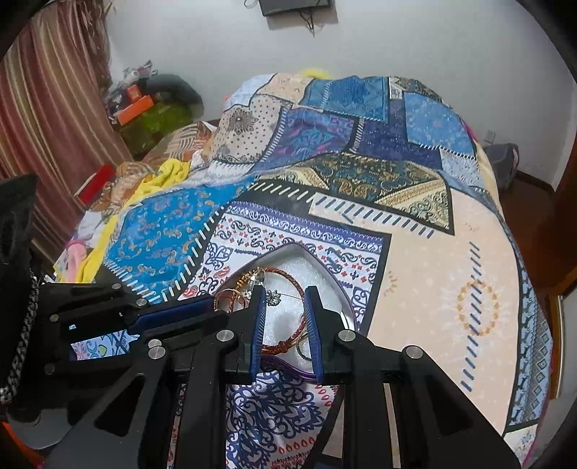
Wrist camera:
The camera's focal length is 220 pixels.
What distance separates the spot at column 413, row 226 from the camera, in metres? about 0.194 metres
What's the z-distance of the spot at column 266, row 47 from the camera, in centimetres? about 100.3 centimetres
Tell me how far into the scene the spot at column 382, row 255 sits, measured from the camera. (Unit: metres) about 0.182 metres
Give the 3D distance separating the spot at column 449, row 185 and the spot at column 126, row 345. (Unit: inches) about 16.1 inches
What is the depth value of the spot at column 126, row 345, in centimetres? about 15.9 centimetres
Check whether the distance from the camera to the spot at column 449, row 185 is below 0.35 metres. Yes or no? yes
